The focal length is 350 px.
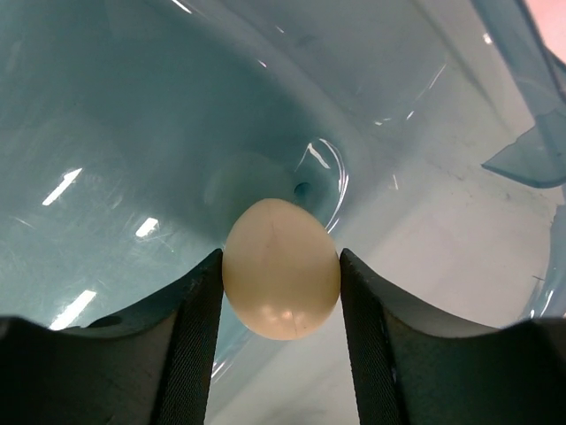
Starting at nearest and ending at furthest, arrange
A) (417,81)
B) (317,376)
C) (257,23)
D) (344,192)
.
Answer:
(257,23), (417,81), (344,192), (317,376)

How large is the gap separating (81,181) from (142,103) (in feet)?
0.118

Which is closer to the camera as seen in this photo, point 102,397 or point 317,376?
point 102,397

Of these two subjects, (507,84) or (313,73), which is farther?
(507,84)

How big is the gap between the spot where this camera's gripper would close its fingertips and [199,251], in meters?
0.037

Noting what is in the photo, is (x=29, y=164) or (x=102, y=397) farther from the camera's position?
(x=29, y=164)

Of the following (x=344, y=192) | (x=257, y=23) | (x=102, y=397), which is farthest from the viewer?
(x=344, y=192)

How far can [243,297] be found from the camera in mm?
130

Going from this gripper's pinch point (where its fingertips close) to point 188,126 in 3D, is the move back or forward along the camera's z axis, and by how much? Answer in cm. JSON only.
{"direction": "back", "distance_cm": 2.9}

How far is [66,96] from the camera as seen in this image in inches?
4.05

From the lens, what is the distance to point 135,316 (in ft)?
0.261

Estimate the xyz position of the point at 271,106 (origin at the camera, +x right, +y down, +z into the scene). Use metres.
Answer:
(-0.005, -0.040, 0.126)

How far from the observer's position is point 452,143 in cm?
16.3

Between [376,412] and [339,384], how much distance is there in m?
0.213

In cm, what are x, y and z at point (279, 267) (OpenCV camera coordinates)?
(-0.3, 1.9, 12.7)

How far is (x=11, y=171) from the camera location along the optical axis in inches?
4.34

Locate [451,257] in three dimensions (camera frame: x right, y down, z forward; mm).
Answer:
(105, 27, 218)

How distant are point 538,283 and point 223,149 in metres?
0.287

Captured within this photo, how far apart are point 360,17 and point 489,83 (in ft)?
0.234

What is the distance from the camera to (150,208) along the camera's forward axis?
134mm

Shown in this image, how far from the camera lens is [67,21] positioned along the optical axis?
0.092 meters

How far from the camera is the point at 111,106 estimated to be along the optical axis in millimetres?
109

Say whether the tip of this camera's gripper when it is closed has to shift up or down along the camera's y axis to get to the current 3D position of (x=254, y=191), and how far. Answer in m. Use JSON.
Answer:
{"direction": "up", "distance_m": 0.028}

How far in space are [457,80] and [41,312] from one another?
0.663ft

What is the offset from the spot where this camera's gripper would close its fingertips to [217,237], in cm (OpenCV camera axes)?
(-2.8, -0.8, 0.4)

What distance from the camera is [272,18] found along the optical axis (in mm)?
109

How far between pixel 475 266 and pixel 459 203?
0.070 metres
